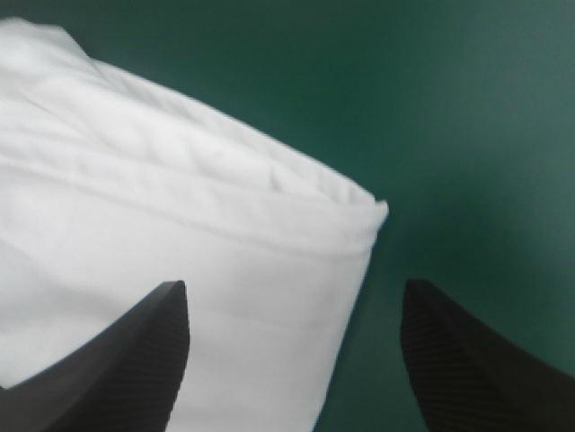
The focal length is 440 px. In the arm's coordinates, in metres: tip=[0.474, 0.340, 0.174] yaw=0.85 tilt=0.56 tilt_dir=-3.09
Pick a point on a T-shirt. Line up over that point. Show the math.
T-shirt: pixel (172, 253)
Where the gripper would land: (364, 272)
Offset right in the image: about -0.103 m
Offset up in the image: about 0.003 m
Image right, in the arm's axes = (cos(yaw), sin(yaw)) = (cos(0.85), sin(0.85)) = (0.660, 0.751)
Image up, in the arm's axes = (-sin(yaw), cos(yaw)) = (-0.751, 0.660)
Move = offset right * image right + offset up * image up = -0.103 * (0.660, 0.751) + 0.003 * (-0.751, 0.660) = (-0.070, -0.075) m
Goal = tip + move = (0.474, 0.340) + (-0.070, -0.075) = (0.404, 0.265) m
Distance to move = sqrt((-0.070)^2 + (-0.075)^2) = 0.103 m
Lined up before the move (within 0.02 m)? 0.103 >= 0.02, so no
